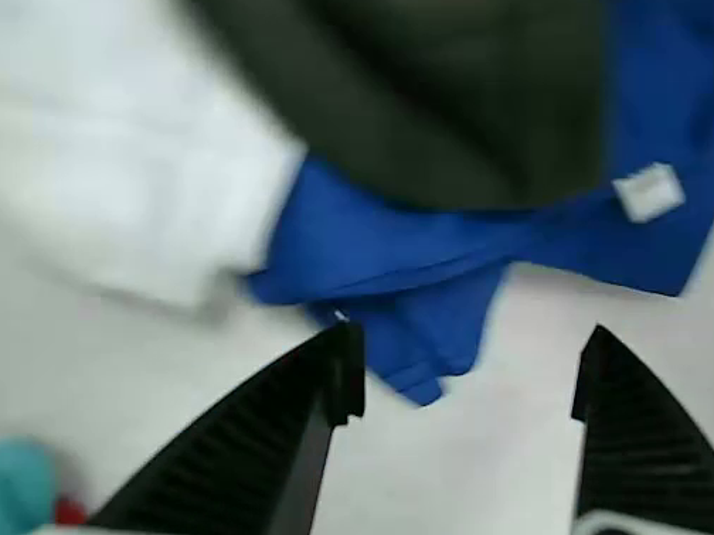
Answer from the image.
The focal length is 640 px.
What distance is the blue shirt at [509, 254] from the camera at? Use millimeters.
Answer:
193 mm or so.
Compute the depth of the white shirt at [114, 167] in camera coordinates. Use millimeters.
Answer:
About 190 mm from the camera.
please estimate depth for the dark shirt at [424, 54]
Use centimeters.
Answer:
That's 16.7 cm.
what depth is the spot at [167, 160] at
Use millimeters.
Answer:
It's about 188 mm away.
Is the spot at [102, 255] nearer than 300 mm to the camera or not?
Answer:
yes
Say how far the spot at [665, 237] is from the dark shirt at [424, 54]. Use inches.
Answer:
Roughly 3.5 in.
